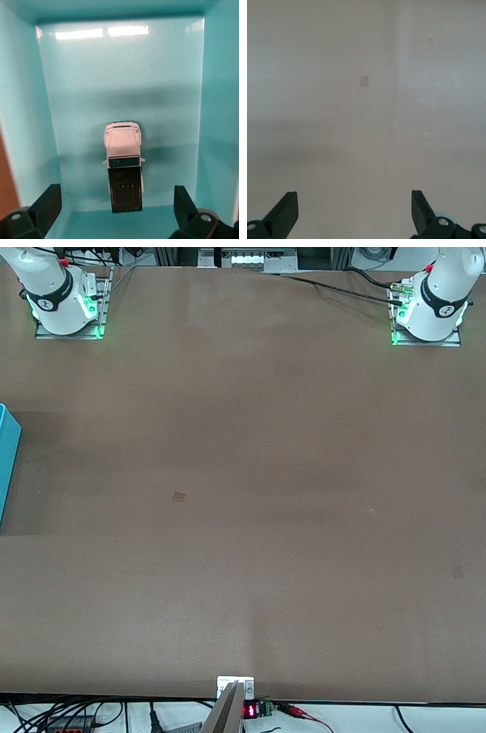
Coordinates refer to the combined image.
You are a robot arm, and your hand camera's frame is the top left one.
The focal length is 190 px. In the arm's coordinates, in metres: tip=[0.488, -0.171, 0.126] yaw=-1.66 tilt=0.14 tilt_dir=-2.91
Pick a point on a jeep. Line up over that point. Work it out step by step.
Jeep: at (122, 144)
Going straight down, the gripper lands at: (119, 147)
Offset right in the picture ~ 0.004 m
Offset up in the picture ~ 0.003 m
Picture right, in the arm's axes = (cos(yaw), sin(yaw)) = (cos(-1.66), sin(-1.66)) = (-0.089, -0.996)
Picture up, in the arm's axes = (-sin(yaw), cos(yaw)) = (0.996, -0.089)
Move = offset right * picture right + offset up * picture up = 0.004 * (-0.089, -0.996) + 0.003 * (0.996, -0.089) = (0.003, -0.004) m
Goal = tip + move = (0.488, -0.171) + (0.003, -0.004) = (0.491, -0.175) m
Distance to move = sqrt(0.003**2 + (-0.004)**2) = 0.005 m
Lined up to begin with (within 0.02 m)? 0.005 < 0.02, so yes
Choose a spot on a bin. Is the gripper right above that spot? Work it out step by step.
Bin: at (223, 99)
Going straight down, the gripper lands at: (119, 147)
Offset right in the picture ~ 0.123 m
Offset up in the picture ~ 0.064 m
Picture right, in the arm's axes = (cos(yaw), sin(yaw)) = (cos(-1.66), sin(-1.66)) = (-0.089, -0.996)
Picture up, in the arm's axes = (-sin(yaw), cos(yaw)) = (0.996, -0.089)
Move = offset right * picture right + offset up * picture up = 0.123 * (-0.089, -0.996) + 0.064 * (0.996, -0.089) = (0.053, -0.128) m
Goal = tip + move = (0.488, -0.171) + (0.053, -0.128) = (0.541, -0.299) m
Distance to move = sqrt(0.053**2 + (-0.128)**2) = 0.139 m
Lined up (within 0.02 m)? 0.139 >= 0.02, so no
